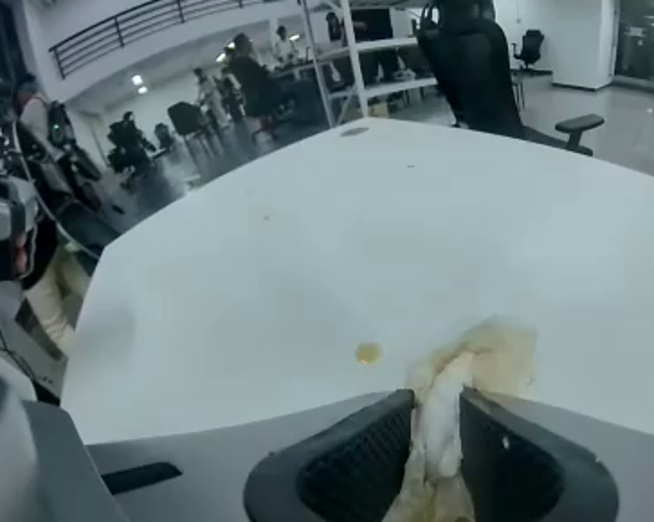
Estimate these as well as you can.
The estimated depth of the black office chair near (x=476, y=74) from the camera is 26 inches.
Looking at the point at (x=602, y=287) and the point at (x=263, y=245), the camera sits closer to the point at (x=602, y=287).
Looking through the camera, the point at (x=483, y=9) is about 21 inches away.
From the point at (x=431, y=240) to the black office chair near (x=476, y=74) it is 32 inches.
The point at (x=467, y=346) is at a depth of 4 inches.
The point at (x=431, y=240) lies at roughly 8 inches from the camera.
